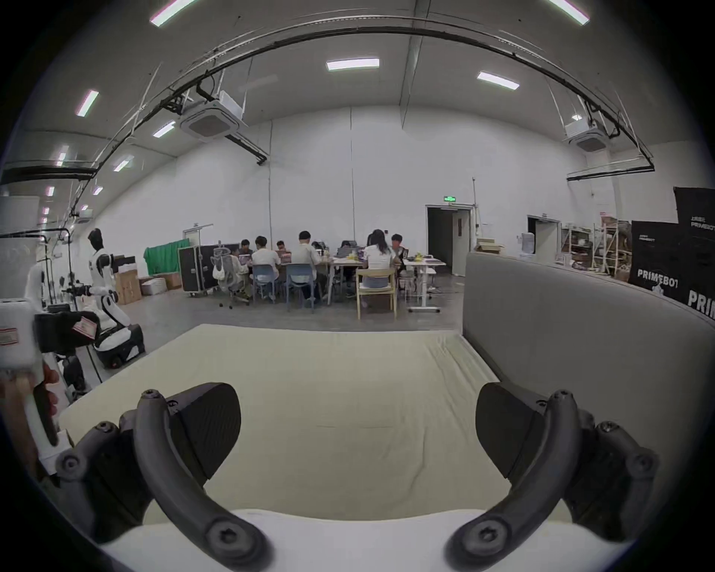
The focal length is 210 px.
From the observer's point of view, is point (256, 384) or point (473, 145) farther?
point (473, 145)

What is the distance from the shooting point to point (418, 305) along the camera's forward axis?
353.9 cm

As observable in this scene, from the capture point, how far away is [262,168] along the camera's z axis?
5.621 meters

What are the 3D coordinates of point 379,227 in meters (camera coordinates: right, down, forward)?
(0.619, -1.657, 5.816)

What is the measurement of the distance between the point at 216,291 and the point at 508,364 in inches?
253.13

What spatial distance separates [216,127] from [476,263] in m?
4.236

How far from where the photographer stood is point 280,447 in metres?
0.490

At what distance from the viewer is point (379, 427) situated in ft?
1.905

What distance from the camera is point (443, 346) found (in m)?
1.074

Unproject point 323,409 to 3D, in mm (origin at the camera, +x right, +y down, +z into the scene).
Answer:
(-121, 439, 671)

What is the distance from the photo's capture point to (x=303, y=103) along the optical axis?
4.638 m

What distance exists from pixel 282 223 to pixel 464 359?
6.179 m

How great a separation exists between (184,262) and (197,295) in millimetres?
1033

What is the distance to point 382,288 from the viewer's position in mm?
2943

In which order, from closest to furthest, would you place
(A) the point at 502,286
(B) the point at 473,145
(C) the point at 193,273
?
(A) the point at 502,286
(C) the point at 193,273
(B) the point at 473,145

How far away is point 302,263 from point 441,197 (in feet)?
15.051

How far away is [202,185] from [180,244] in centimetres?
236.0

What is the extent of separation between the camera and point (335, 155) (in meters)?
5.439

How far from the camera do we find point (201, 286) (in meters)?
4.419

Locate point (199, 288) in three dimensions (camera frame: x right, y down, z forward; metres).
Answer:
(-3.944, 0.049, 4.366)

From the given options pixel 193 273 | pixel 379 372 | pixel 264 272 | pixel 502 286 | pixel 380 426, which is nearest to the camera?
pixel 380 426

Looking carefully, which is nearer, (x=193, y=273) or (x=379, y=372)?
(x=379, y=372)

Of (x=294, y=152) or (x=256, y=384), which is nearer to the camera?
(x=256, y=384)
